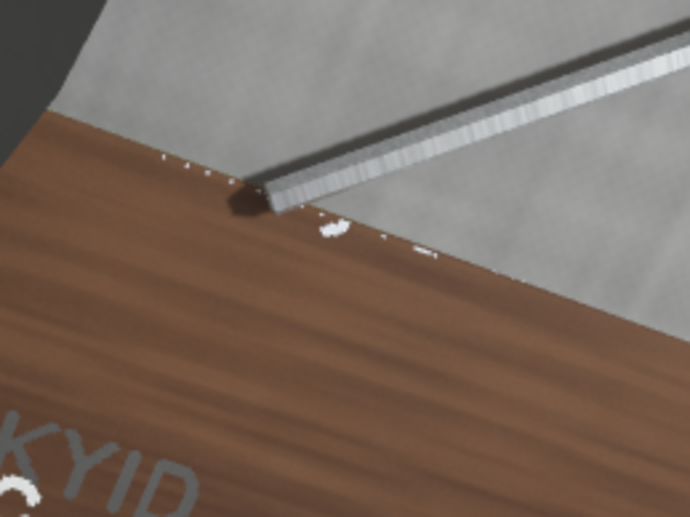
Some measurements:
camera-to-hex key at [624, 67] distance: 6.0 inches
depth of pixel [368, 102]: 6.0 inches
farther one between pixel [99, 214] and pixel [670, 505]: pixel [670, 505]
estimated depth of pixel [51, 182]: 5.7 inches
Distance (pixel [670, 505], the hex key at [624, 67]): 2.6 inches
